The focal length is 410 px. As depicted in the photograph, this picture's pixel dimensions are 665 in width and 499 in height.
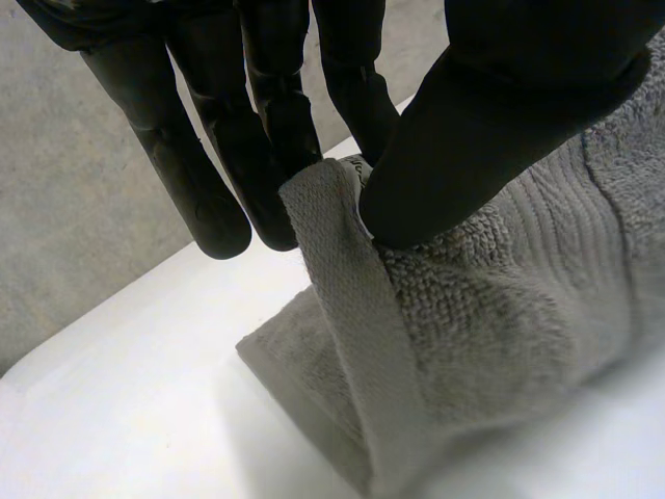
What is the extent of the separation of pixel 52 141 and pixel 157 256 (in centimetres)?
21.4

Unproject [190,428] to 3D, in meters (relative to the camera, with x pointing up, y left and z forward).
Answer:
(-0.124, 0.101, 0.287)

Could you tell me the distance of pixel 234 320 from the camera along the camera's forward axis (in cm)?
38.8

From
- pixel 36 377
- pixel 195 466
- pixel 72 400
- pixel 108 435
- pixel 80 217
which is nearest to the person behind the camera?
pixel 195 466

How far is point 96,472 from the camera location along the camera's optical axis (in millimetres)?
295

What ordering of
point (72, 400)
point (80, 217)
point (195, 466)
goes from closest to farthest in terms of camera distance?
point (195, 466) → point (72, 400) → point (80, 217)

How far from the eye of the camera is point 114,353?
454 mm

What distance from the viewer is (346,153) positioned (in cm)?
70.5

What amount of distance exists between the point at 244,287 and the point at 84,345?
0.825 feet

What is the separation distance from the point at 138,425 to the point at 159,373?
0.06 m

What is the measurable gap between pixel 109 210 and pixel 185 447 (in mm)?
459

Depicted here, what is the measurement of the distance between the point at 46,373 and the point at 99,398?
6.97 inches

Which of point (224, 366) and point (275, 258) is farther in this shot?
point (275, 258)

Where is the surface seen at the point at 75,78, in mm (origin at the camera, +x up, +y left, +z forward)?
(242, 358, 560)

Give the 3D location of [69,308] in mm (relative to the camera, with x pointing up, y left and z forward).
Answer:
(-84, 402, 614)

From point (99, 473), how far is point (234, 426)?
0.12 m

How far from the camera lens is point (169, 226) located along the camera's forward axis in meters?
0.66

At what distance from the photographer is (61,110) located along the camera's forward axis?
0.56 metres

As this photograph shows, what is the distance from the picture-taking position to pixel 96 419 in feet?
1.17

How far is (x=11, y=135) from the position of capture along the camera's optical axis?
0.54 metres

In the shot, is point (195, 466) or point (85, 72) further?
point (85, 72)

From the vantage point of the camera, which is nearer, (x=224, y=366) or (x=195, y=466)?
(x=195, y=466)

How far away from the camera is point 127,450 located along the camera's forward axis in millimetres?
299
